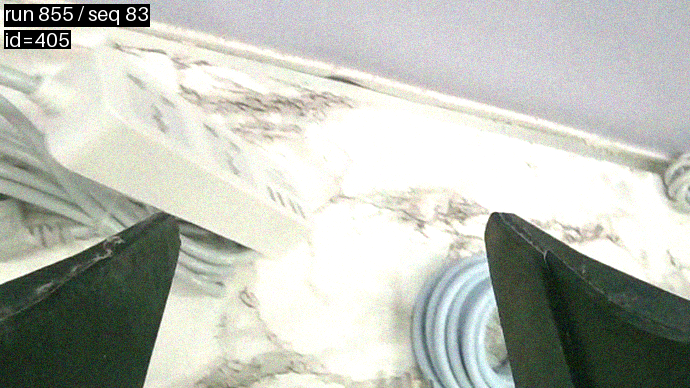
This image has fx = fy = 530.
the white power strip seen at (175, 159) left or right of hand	left
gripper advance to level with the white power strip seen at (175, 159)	6.1 centimeters
